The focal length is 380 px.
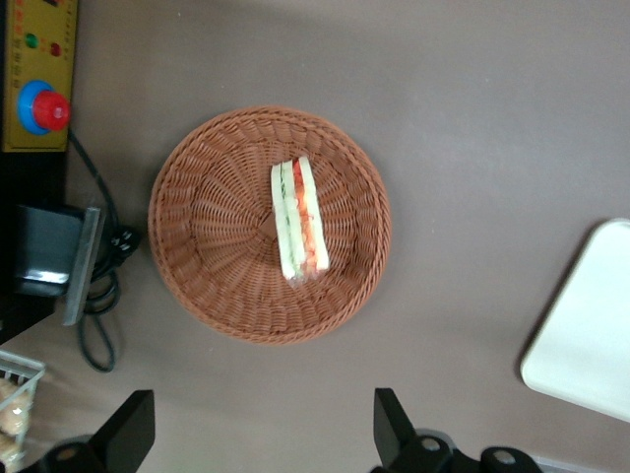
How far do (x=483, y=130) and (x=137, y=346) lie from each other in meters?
0.565

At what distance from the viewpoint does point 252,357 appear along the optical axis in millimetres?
561

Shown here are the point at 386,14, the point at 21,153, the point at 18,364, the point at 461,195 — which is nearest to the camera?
the point at 21,153

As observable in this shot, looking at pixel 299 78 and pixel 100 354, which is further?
pixel 100 354

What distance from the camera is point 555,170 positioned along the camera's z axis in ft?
1.616

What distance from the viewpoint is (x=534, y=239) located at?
0.514m

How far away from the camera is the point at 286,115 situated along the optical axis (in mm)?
430

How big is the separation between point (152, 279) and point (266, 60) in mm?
330

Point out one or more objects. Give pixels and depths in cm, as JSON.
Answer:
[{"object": "sandwich", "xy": [300, 222], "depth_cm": 41.3}, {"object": "yellow control box", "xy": [39, 74], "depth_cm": 40.8}, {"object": "round reddish-brown basket", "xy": [218, 237], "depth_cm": 50.3}, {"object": "cream tray", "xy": [591, 336], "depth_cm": 54.2}]

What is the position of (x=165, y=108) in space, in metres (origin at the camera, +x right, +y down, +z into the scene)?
(-0.192, -0.167, 0.480)

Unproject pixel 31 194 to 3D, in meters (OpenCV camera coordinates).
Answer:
(-0.332, -0.054, 0.439)

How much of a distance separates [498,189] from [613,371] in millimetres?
327

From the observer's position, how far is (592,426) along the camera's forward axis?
0.579 meters

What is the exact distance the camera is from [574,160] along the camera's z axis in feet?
1.605

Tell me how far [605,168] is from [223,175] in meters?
0.492

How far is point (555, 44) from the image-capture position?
1.505 ft

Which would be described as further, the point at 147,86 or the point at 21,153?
the point at 147,86

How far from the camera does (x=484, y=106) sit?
0.476 metres
